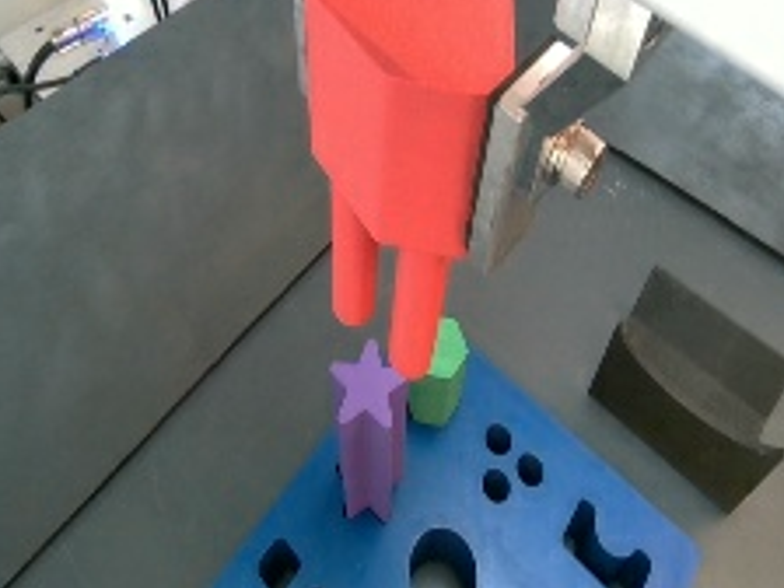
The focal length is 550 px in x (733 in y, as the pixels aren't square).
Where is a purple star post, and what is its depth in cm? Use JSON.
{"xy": [369, 397], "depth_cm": 29.8}
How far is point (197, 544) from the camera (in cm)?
40.9
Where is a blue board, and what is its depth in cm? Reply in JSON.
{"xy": [572, 582], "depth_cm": 34.5}
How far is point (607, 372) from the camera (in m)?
0.441
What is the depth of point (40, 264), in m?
0.404
